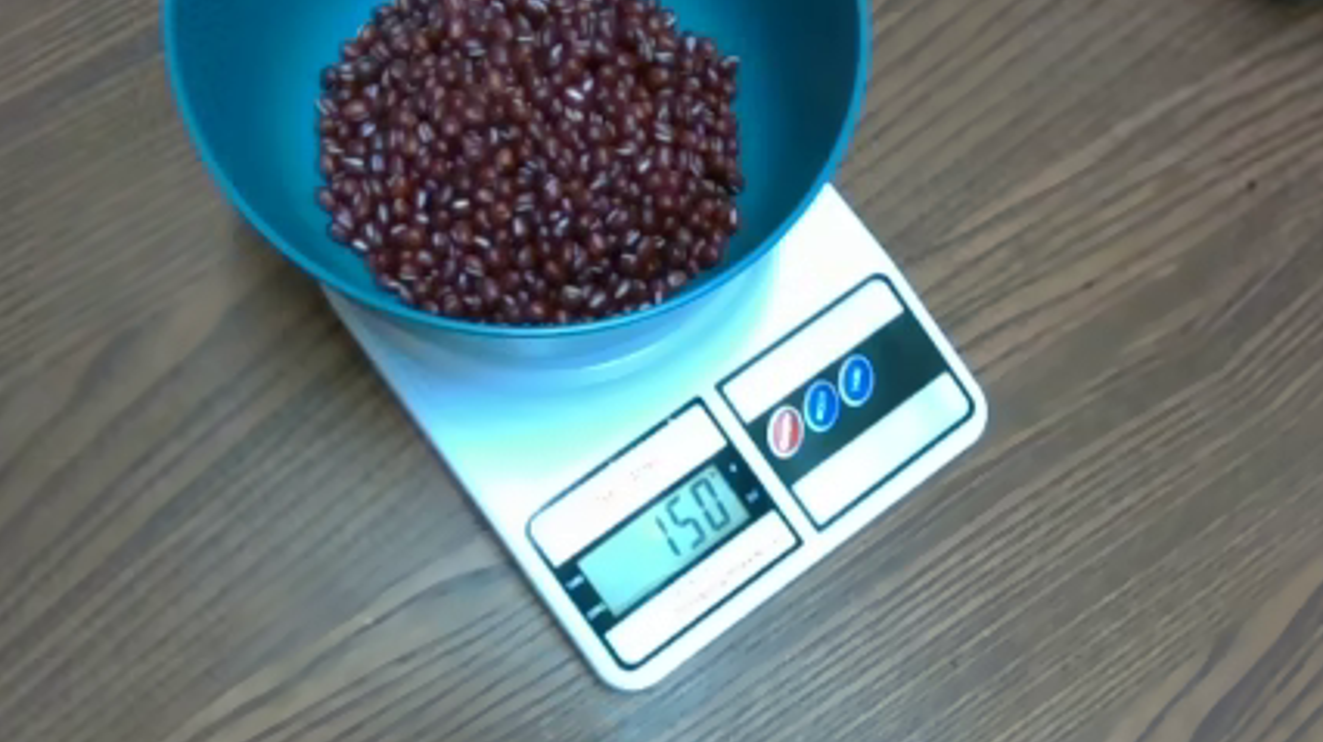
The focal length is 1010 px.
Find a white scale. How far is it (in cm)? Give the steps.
Position in the image: (675, 448)
Edges: (475, 500), (862, 224)
Size in the image = sqrt((862 - 475)^2 + (500 - 224)^2) = 475 px
Actual size ≈ 15.0 cm
Distance = focal length * actual size / size in the image = 1010 * 15.0 / 475 = 31.9 cm
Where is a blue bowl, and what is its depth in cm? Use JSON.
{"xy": [262, 20], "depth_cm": 26.2}
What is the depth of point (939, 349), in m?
0.321
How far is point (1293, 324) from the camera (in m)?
0.353
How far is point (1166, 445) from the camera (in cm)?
34.1
